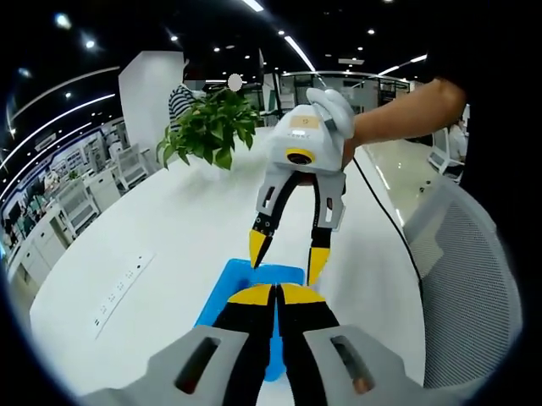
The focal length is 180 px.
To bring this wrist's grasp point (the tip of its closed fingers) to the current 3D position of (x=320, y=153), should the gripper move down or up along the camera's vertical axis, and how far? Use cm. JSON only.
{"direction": "up", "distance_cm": 10.1}

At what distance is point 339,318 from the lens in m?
0.214

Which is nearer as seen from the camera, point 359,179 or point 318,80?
point 359,179

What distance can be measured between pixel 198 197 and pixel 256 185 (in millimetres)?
203

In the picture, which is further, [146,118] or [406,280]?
[146,118]

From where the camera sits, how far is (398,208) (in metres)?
1.629

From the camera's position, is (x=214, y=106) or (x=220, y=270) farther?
(x=214, y=106)

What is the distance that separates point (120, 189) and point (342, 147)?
9.115ft

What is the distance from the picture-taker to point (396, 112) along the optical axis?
18.7 centimetres

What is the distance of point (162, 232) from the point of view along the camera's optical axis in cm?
43.2

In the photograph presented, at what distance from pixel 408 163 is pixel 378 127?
3.387 m

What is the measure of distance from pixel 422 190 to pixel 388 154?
4.811 feet

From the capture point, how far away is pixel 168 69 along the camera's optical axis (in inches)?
86.22

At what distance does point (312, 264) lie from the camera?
18.3 centimetres

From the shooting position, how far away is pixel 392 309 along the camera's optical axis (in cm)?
20.0

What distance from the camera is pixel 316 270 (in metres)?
0.182

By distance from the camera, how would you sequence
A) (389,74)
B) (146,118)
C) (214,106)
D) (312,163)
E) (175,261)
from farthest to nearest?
(389,74)
(146,118)
(214,106)
(175,261)
(312,163)

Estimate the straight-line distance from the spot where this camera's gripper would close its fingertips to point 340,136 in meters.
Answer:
0.141

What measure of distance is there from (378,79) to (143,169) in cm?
665.2

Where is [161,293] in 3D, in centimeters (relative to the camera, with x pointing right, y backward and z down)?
(-22.2, -26.6, 17.7)

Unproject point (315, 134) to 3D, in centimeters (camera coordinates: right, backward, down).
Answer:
(3.3, -13.4, -5.6)

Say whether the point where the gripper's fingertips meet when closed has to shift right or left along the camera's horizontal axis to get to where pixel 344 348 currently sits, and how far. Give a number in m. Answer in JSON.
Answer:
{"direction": "right", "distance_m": 0.022}

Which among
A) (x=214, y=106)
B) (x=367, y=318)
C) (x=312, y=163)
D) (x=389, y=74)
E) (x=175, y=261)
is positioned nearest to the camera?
(x=312, y=163)

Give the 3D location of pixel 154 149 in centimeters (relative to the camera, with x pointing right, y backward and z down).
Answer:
(-192.2, -230.0, -87.4)

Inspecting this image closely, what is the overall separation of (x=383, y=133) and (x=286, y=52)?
17.843 ft

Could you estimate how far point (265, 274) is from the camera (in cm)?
26.9

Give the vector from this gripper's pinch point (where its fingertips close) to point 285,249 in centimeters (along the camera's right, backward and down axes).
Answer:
(1.9, -23.3, 3.4)
